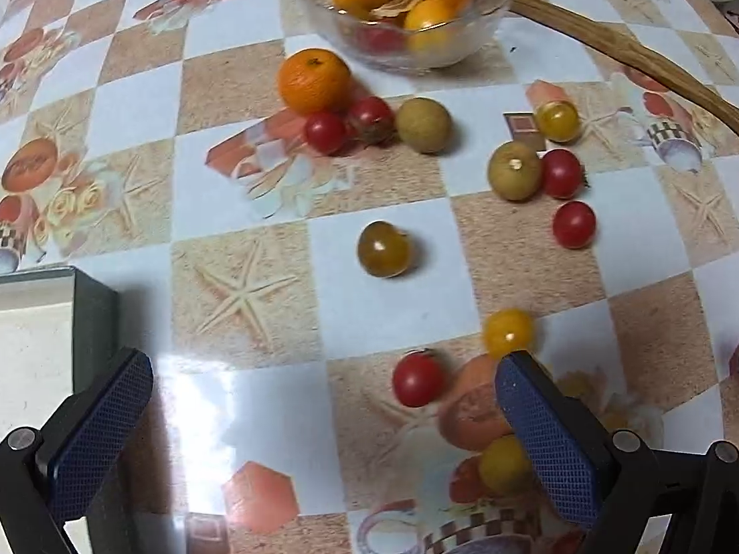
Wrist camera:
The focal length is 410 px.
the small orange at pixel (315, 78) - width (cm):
4
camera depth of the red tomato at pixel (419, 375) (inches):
6
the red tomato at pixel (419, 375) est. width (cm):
2
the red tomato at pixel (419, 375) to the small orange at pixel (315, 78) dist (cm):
14
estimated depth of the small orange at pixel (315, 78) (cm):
19
